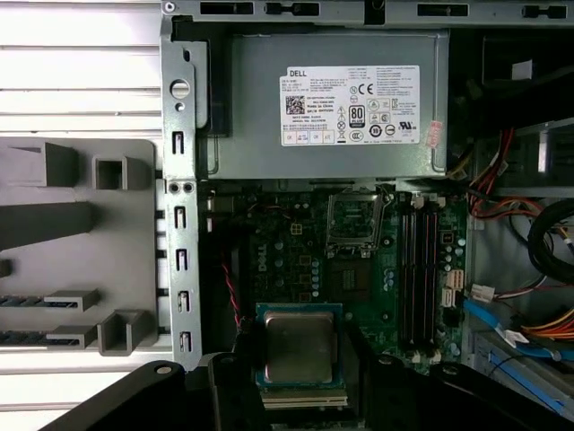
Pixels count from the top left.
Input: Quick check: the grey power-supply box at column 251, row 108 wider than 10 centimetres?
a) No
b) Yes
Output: a) No
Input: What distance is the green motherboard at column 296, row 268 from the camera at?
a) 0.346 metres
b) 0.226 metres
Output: a) 0.346 metres
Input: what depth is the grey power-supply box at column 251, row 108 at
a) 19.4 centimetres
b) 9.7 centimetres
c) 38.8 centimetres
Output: a) 19.4 centimetres
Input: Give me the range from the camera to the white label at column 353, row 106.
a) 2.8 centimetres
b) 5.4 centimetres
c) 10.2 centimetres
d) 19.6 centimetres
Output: d) 19.6 centimetres
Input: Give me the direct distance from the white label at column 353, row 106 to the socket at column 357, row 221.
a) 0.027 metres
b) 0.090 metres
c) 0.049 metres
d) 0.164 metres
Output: d) 0.164 metres
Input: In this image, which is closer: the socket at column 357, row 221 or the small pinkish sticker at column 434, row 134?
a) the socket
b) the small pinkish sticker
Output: b) the small pinkish sticker
